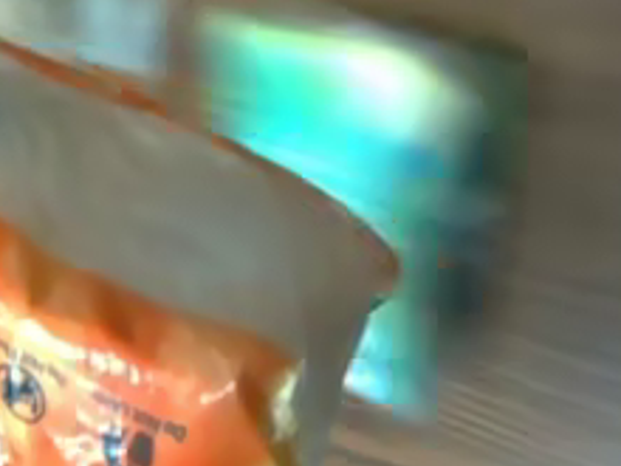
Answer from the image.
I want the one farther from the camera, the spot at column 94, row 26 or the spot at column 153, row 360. The spot at column 94, row 26 is the farther one.
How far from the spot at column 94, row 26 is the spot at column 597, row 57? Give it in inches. roughly 5.1 in
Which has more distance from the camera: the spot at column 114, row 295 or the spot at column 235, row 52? My answer is the spot at column 235, row 52.
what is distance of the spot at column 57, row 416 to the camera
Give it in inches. It's 2.6 in away.
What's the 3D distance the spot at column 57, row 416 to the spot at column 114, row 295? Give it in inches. ~0.4 in
